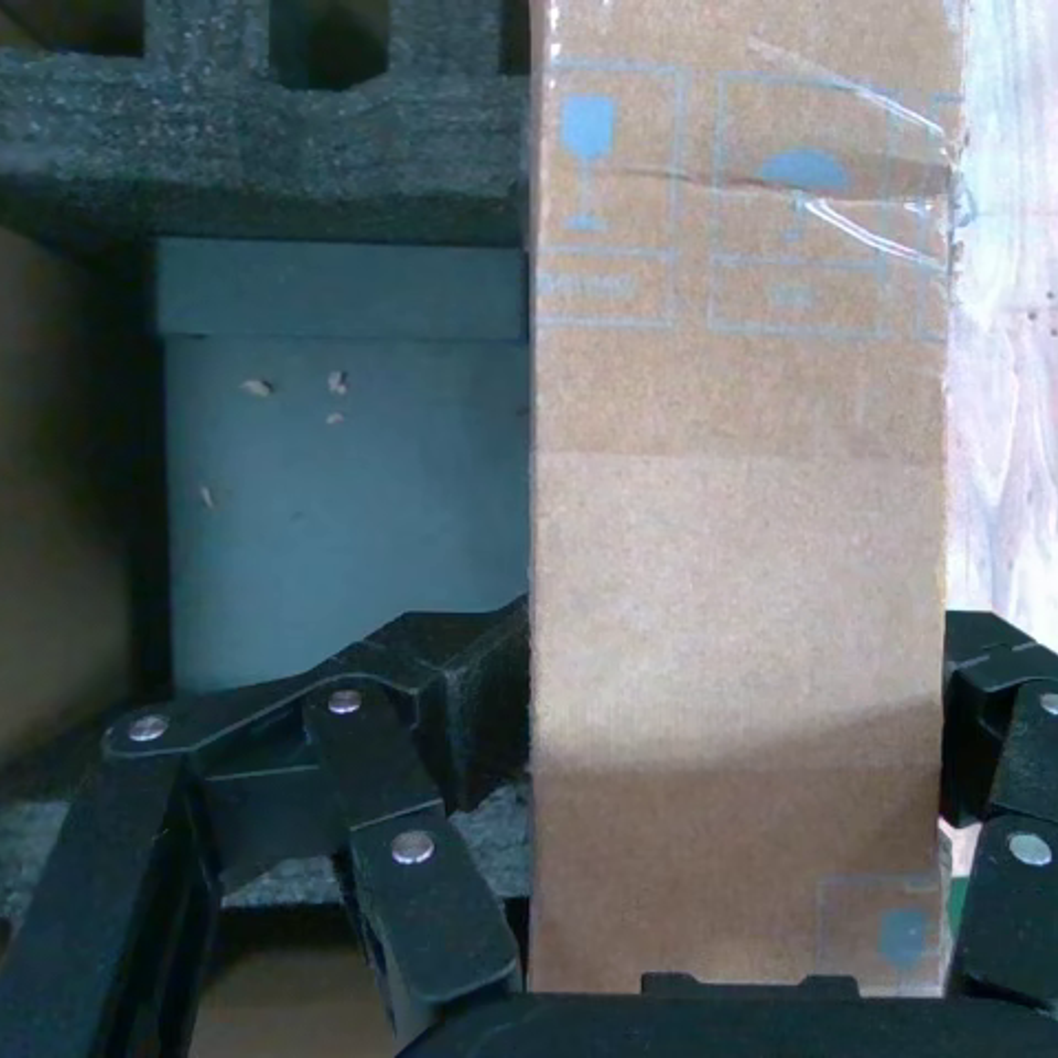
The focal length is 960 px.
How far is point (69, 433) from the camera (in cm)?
40.0
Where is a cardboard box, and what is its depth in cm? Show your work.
Pixel: (746, 122)
Endpoints: (537, 494), (942, 497)
Size in pixels = sqrt((942 - 537)^2 + (497 - 494)^2) = 405 px
Actual size ≈ 5.1 cm
Depth = focal length * actual size / size in pixels = 960 * 5.1 / 405 = 12.1 cm
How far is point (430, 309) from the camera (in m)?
0.401
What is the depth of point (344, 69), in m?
0.362
